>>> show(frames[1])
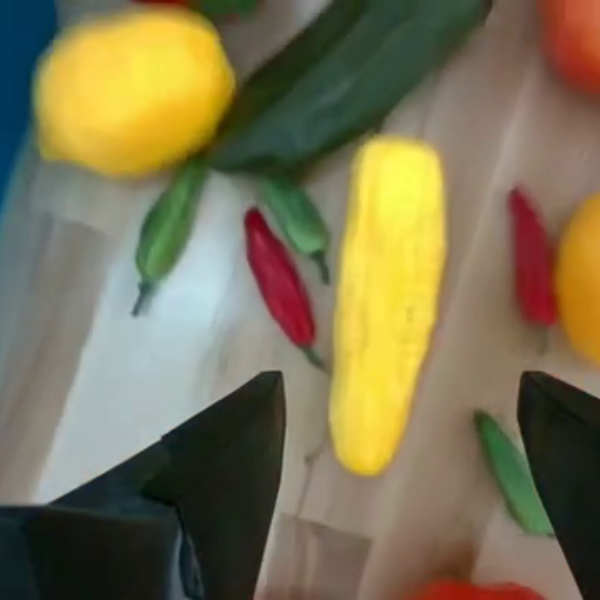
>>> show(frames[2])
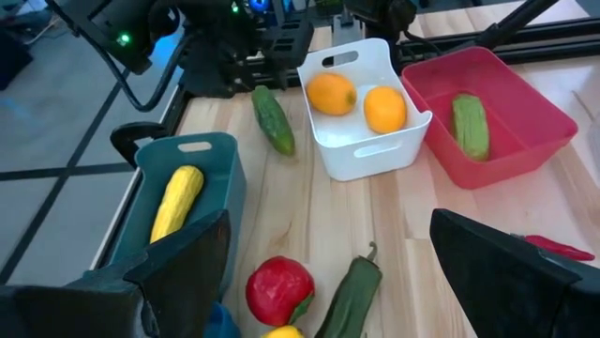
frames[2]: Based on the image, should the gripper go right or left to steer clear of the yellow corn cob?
right

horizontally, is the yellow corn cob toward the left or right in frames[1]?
right

